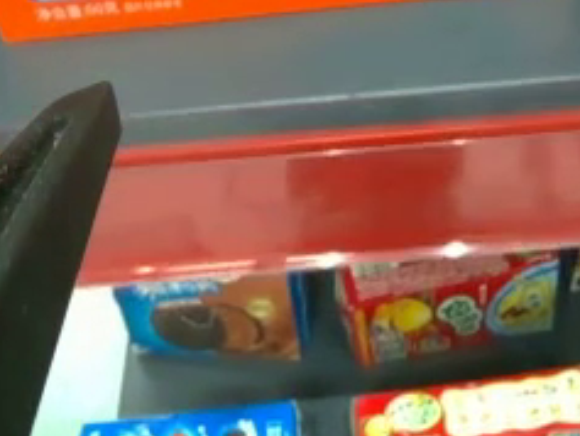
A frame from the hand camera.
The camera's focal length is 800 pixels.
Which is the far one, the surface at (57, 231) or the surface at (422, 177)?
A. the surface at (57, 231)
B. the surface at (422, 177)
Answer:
B. the surface at (422, 177)
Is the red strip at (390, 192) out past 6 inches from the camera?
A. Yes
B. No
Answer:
A. Yes
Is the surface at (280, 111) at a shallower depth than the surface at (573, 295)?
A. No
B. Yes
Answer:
B. Yes
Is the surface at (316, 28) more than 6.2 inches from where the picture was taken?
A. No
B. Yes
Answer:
B. Yes
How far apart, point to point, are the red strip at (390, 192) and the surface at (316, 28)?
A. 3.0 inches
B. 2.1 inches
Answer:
B. 2.1 inches
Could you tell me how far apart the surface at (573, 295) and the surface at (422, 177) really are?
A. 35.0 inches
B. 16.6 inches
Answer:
B. 16.6 inches
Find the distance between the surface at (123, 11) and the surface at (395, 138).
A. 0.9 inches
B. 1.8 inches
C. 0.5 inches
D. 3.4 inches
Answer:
D. 3.4 inches
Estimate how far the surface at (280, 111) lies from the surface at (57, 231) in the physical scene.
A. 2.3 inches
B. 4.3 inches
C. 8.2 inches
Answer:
B. 4.3 inches
